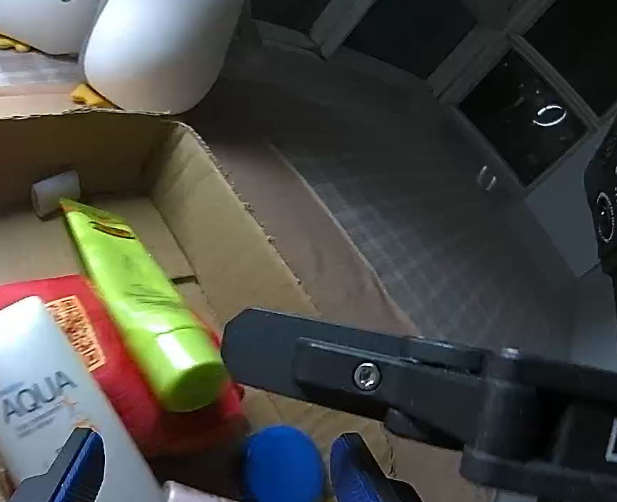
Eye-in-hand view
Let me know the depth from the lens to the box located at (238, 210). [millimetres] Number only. 255
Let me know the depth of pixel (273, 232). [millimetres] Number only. 363
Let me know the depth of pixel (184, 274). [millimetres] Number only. 270
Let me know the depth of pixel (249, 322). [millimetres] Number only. 105
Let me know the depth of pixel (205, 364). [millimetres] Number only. 151
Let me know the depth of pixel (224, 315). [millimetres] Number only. 265
